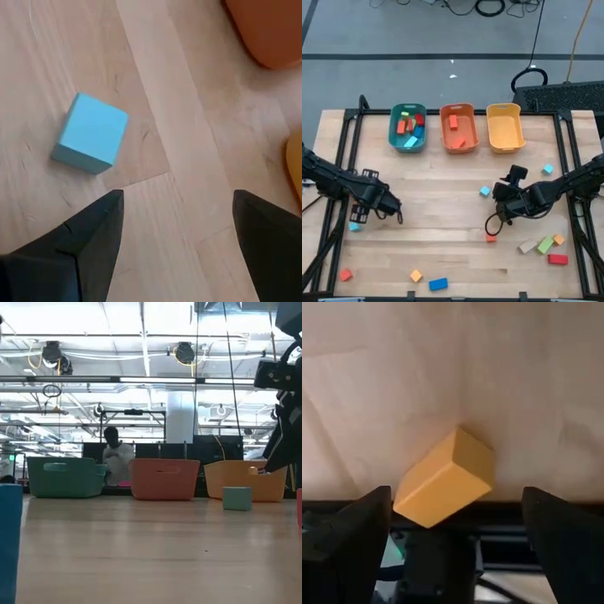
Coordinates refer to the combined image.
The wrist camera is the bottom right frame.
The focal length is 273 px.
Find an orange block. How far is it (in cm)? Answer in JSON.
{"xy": [444, 478], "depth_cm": 14.5}
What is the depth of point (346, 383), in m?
0.146
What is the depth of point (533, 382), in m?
0.130
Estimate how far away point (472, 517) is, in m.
0.193
